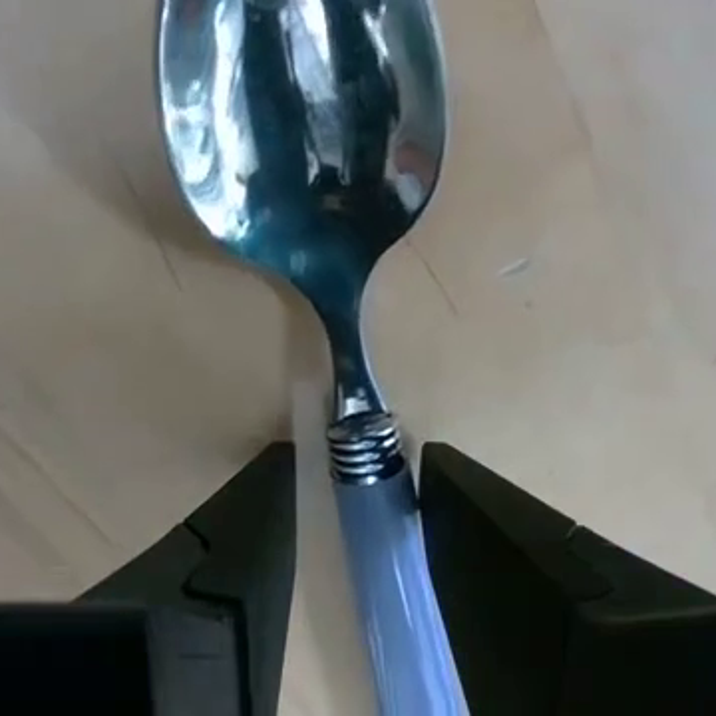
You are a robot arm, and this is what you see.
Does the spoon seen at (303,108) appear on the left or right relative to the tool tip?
left

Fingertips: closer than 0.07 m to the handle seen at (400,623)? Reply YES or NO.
YES

